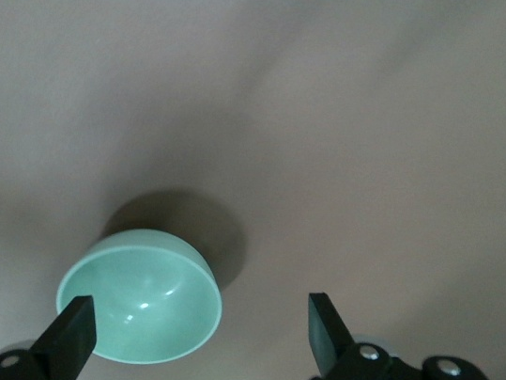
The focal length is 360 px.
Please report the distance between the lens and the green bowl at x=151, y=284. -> Looks like 321 mm.
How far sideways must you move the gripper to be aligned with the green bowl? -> Estimate: 55 mm left.
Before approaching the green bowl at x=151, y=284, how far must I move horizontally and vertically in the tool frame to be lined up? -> It's 55 mm left and 63 mm down in the gripper's frame.
